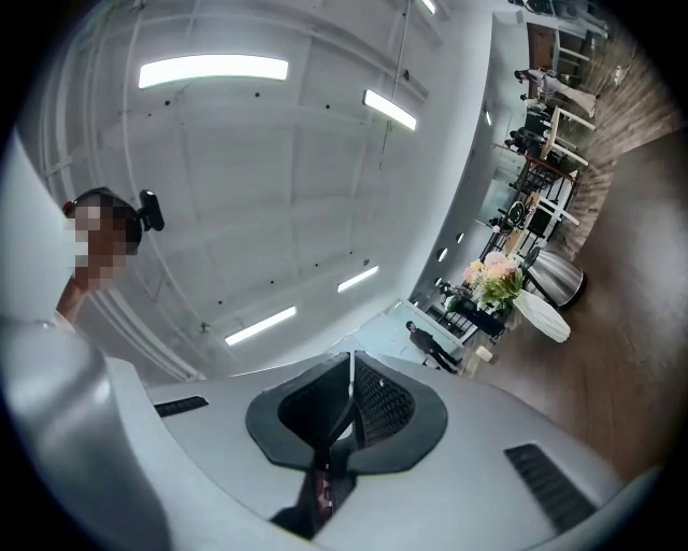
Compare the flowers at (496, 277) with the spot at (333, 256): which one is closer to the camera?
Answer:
the flowers at (496, 277)
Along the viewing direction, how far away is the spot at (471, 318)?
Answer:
2.37 m
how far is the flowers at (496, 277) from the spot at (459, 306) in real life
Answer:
2.60 m
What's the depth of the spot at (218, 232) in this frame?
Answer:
1.83 m
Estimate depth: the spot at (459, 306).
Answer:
2.43 m
